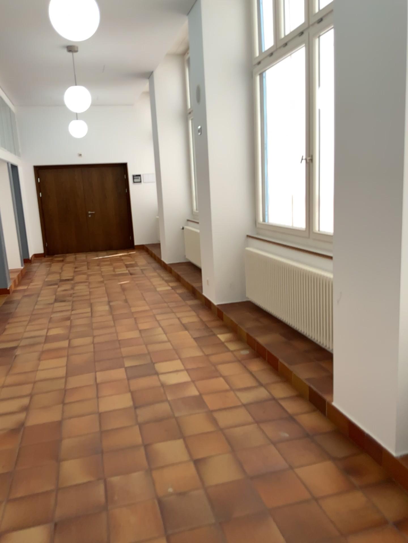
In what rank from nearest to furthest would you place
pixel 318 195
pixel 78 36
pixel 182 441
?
pixel 182 441 → pixel 78 36 → pixel 318 195

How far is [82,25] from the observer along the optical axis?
320 cm

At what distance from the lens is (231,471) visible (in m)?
2.43

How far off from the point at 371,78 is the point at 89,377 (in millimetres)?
2953

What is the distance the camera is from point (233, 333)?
4609 mm

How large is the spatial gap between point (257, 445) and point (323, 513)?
0.61 meters

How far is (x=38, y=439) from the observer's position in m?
2.82

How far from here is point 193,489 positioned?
230cm

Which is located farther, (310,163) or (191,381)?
(310,163)

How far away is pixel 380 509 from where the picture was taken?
2107 mm

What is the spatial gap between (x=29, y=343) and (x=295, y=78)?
3.66 m

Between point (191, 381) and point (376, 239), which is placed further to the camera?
point (191, 381)

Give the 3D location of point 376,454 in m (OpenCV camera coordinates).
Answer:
(0.95, 1.04, 2.47)

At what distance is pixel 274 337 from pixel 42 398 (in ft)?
6.88

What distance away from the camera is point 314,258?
152 inches

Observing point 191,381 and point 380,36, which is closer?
point 380,36

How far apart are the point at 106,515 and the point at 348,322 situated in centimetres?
165

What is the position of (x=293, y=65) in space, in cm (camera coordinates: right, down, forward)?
(85, -188, 422)

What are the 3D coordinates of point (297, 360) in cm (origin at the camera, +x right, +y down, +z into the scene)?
(76, 77, 364)

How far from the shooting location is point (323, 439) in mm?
2693

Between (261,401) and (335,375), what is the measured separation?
0.58 m

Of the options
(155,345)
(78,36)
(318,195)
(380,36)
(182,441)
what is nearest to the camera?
(380,36)

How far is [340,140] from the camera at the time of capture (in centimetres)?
257
